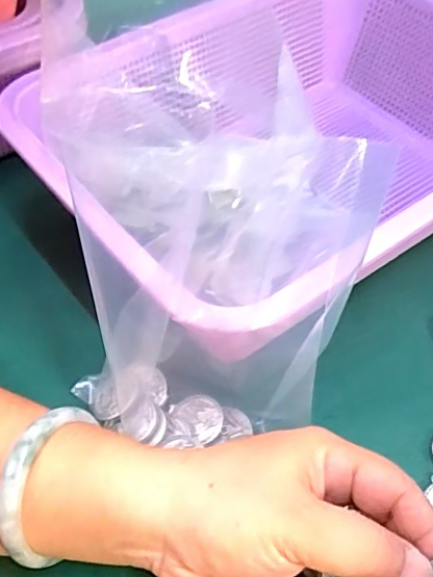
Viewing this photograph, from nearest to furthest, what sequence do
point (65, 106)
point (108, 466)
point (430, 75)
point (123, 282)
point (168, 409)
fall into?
point (108, 466) < point (123, 282) < point (168, 409) < point (65, 106) < point (430, 75)

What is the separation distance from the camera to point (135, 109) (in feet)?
1.27

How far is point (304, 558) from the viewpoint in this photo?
0.19 metres

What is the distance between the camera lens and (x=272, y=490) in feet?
0.65

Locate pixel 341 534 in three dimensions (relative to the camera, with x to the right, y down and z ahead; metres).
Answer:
(0.043, 0.085, 0.190)

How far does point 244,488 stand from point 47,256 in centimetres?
23.0

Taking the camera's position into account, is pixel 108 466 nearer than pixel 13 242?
Yes

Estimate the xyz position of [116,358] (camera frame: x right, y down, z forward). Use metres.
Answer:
(-0.053, 0.038, 0.305)

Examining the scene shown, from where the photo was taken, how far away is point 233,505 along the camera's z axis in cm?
19.7

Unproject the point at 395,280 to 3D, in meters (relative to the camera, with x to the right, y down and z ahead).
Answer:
(0.113, -0.003, 0.374)

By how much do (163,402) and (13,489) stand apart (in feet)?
0.36

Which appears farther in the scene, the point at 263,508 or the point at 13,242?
the point at 13,242

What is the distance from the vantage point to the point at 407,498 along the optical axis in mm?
213

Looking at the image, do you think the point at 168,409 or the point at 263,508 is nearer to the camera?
the point at 263,508

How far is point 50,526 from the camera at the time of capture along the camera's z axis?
0.727ft

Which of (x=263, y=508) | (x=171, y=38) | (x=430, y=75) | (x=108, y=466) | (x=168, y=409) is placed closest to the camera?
(x=263, y=508)

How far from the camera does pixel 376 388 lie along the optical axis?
32.3cm

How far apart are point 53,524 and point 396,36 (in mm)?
419

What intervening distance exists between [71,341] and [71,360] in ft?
0.04

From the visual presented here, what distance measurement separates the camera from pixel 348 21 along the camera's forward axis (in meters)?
0.48

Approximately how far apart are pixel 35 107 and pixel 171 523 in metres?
0.26

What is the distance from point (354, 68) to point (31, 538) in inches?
16.75

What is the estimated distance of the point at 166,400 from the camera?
31.2 centimetres
